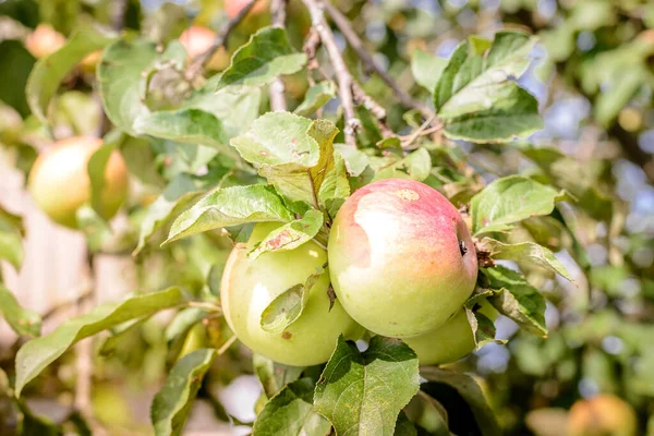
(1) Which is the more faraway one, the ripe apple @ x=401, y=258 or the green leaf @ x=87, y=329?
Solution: That's the green leaf.
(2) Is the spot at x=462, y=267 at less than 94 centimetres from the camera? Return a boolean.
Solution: True
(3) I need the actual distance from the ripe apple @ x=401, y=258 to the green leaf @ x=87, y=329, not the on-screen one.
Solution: I get 17.1 centimetres.
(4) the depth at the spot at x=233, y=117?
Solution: About 53.0 centimetres from the camera.
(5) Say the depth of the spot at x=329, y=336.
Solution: Somewhere near 43.7 centimetres.
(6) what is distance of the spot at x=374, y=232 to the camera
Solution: About 41.0 centimetres.
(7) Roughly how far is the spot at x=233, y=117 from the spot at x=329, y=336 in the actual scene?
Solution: Approximately 15.1 centimetres.
